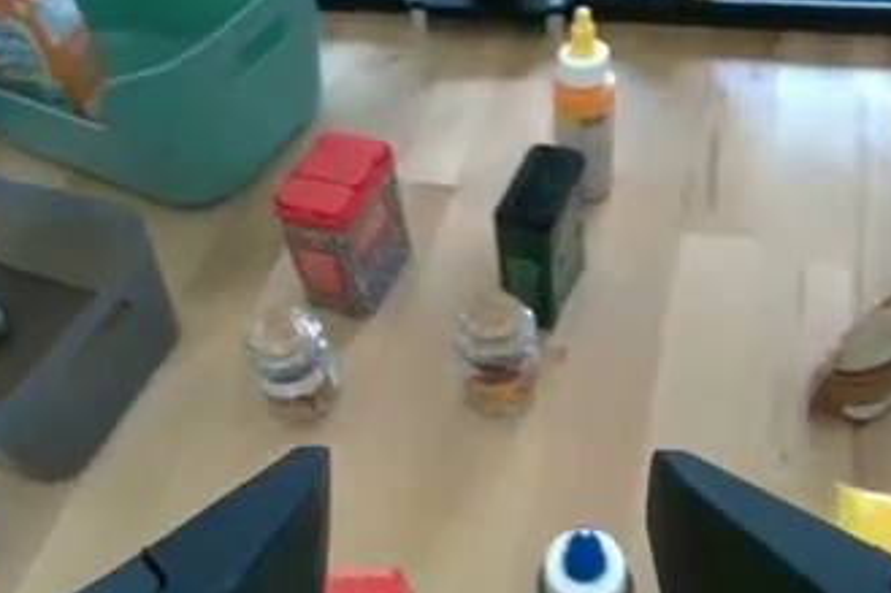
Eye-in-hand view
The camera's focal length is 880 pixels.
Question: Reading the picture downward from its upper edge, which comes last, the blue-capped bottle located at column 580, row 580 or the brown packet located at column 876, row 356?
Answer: the blue-capped bottle

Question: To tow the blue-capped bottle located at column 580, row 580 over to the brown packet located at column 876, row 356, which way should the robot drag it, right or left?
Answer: right

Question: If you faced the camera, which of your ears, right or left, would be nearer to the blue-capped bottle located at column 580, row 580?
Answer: left

